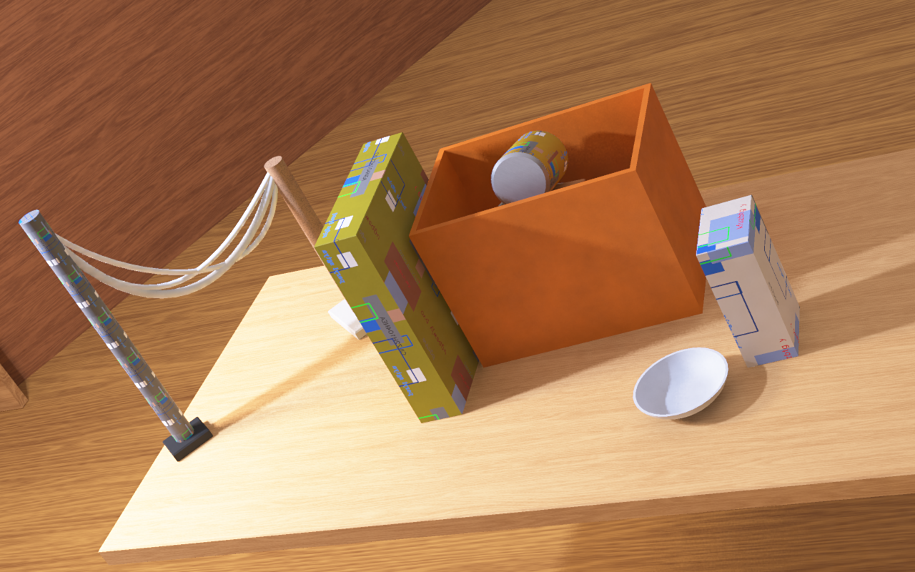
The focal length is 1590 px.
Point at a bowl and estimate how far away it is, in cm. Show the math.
Pixel: (681, 383)
Endpoints: (637, 406), (726, 361)
Span in the image = √((726 - 637)² + (406 - 361)²) = 100 px
Actual span ≈ 11.3 cm
Distance from the camera = focal length · actual span / span in the image = 1590 · 11.3 / 100 = 179.7 cm
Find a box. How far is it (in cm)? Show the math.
Pixel: (748, 281)
Endpoints: (715, 205), (781, 360)
Span in the image = √((781 - 715)² + (360 - 205)²) = 168 px
Actual span ≈ 19.2 cm
Distance from the camera = focal length · actual span / span in the image = 1590 · 19.2 / 168 = 181.7 cm
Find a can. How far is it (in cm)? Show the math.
Pixel: (530, 167)
Endpoints: (509, 149), (551, 191)
Span in the image = √((551 - 509)² + (191 - 149)²) = 59 px
Actual span ≈ 7.2 cm
Distance from the camera = focal length · actual span / span in the image = 1590 · 7.2 / 59 = 194.0 cm
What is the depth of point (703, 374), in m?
1.839
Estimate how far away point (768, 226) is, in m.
2.029
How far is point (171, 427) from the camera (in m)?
2.209
